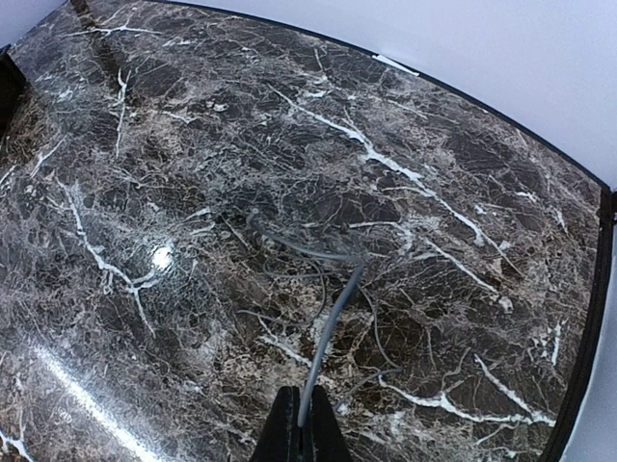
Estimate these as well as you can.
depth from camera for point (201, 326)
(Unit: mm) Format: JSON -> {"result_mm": 248}
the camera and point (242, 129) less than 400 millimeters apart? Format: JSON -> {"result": true}
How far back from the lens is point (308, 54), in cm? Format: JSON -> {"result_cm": 37.1}
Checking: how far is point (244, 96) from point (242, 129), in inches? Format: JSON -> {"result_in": 1.9}
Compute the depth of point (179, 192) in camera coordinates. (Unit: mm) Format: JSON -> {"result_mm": 296}
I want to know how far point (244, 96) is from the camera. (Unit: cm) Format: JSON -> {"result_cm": 34.2}
